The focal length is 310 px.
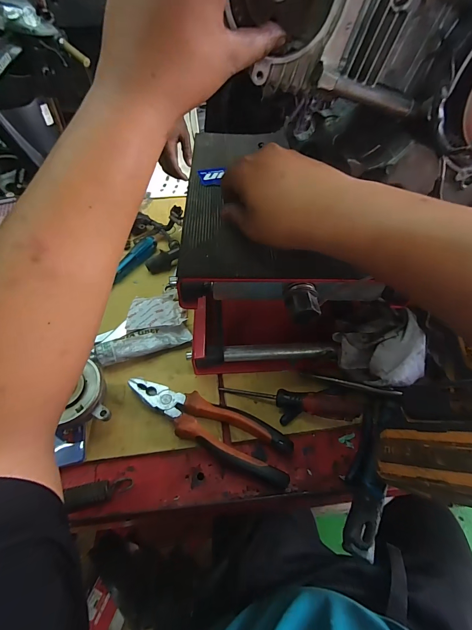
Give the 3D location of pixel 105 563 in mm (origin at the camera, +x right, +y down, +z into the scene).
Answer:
(-323, 614, 761)

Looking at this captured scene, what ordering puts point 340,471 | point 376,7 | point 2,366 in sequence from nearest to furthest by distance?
1. point 2,366
2. point 376,7
3. point 340,471

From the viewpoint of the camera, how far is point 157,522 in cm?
81.9

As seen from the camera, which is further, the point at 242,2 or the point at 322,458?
the point at 322,458

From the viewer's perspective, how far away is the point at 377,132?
30.6 centimetres

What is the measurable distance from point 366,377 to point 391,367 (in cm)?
3.8

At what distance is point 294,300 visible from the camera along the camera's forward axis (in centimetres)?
27.6

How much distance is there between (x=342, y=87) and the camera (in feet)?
0.830

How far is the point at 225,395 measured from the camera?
1.232ft

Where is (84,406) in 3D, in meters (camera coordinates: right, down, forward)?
(-0.157, 0.095, 0.319)

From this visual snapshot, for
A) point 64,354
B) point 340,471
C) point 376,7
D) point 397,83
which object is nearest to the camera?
point 64,354

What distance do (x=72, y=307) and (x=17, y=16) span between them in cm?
173.7

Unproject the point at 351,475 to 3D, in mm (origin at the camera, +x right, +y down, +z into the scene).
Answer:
(113, 158, 303)

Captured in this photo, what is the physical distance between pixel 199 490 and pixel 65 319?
0.222m

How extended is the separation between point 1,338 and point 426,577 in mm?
673

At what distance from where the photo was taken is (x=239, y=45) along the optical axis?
0.212 metres

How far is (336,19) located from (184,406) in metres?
0.368

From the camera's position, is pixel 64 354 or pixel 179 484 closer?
pixel 64 354

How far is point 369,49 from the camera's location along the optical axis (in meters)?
0.242

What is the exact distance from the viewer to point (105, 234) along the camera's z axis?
8.09 inches

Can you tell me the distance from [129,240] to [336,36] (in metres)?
0.442

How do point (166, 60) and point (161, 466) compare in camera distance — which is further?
point (161, 466)

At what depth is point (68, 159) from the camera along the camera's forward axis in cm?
19.0
